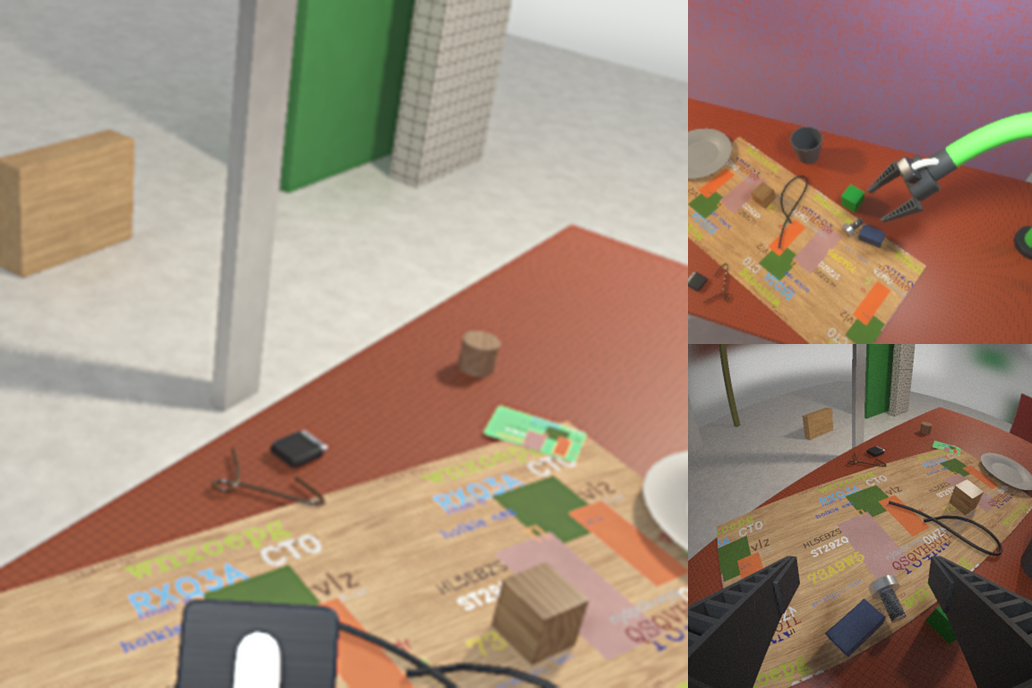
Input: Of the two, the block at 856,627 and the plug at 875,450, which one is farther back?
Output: the plug
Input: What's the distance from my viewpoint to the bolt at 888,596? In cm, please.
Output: around 23.1cm
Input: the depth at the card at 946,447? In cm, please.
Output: around 56.8cm
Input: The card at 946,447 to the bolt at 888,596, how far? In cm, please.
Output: around 50.9cm
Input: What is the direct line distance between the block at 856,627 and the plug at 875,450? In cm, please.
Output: around 42.9cm
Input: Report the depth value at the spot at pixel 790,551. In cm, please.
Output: around 30.7cm
